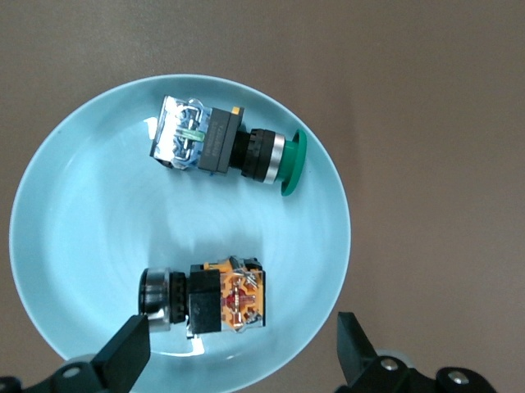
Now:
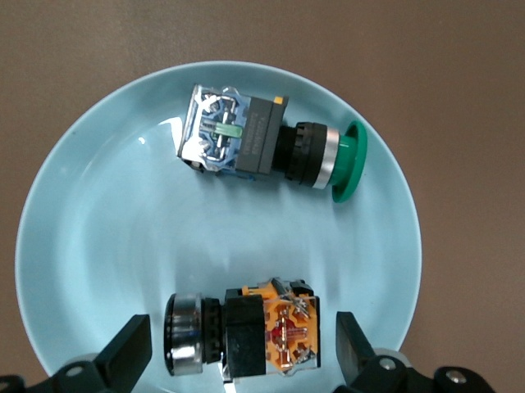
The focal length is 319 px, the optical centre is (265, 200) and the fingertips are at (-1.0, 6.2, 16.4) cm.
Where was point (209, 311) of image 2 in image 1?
[176, 282]
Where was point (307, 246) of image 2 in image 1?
[259, 229]
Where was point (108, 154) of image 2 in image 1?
[89, 149]
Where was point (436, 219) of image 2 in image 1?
[368, 210]
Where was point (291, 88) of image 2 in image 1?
[248, 98]
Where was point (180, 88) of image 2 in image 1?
[152, 94]
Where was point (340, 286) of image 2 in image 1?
[286, 264]
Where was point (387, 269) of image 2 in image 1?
[325, 250]
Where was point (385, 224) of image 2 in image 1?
[324, 213]
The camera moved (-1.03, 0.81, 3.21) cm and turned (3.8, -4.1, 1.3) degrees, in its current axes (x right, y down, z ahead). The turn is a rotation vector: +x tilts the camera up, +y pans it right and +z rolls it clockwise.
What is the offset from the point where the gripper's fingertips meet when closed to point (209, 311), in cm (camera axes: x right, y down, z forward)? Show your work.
Same point in image 1: (176, 282)
Lens distortion: small
With the camera's turn undone = (176, 282) rotated by (-3.8, 4.1, -1.3) degrees = (201, 305)
Parallax in x = 201 - 209 = -8 px, too small to triangulate
Estimated depth ≈ 14.1 cm
Right of the camera = (x - centre x) × depth / focal length = (209 - 265) × 14.1 / 319 = -2.5 cm
Down from the camera = (y - centre y) × depth / focal length = (311 - 200) × 14.1 / 319 = 4.9 cm
Offset = (right, down, depth) - fingertips = (-2.5, 4.9, 14.1) - (-1.0, 6.2, 16.4) = (-1.5, -1.3, -2.3) cm
Between the fingers? maybe
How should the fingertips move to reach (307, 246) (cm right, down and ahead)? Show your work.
Same point in image 1: (259, 229)
Lens distortion: small
With the camera's turn undone = (259, 229) rotated by (-3.8, 4.1, -1.3) degrees = (283, 250)
Parallax in x = 283 - 307 = -24 px
Pixels from centre = 283 - 265 = 18 px
Depth = (focal length × move right - pixels from centre × move ahead) / parallax = (319 × (-1.03) - 18 × 3.21) / (-24) = (-328.57 - 57.78) / (-24) = -386.35 / (-24) = 16.1 cm
Right of the camera = (x - centre x) × depth / focal length = (307 - 265) × 16.1 / 319 = 2.1 cm
Down from the camera = (y - centre y) × depth / focal length = (246 - 200) × 16.1 / 319 = 2.3 cm
Offset = (right, down, depth) - fingertips = (2.1, 2.3, 16.1) - (-1.0, 6.2, 16.4) = (3.1, -3.9, -0.3) cm
Between the fingers? no
